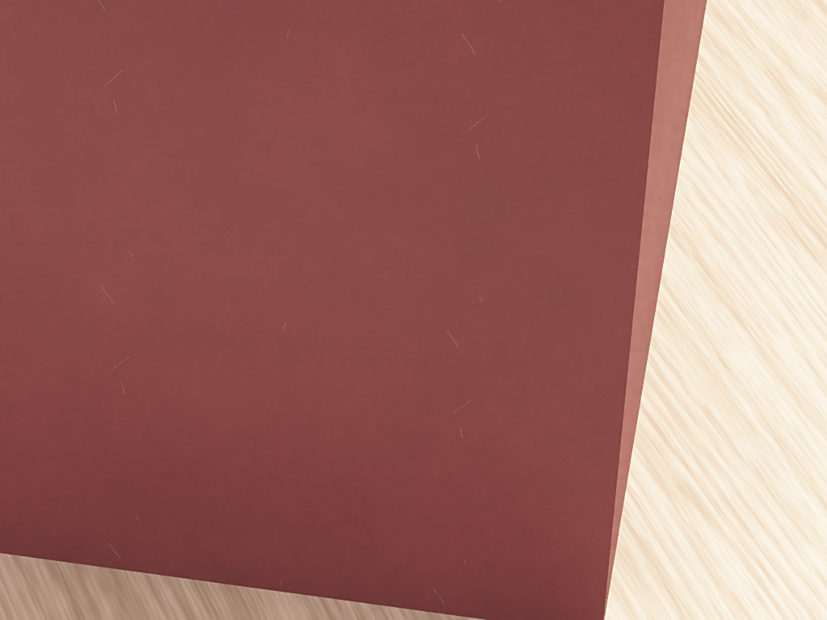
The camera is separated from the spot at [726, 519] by 70.9 centimeters.
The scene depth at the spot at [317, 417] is 65.5 centimeters.
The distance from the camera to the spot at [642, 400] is 74.0 centimeters.
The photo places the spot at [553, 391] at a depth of 64.1 centimeters.
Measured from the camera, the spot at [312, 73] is 60.4 centimeters away.
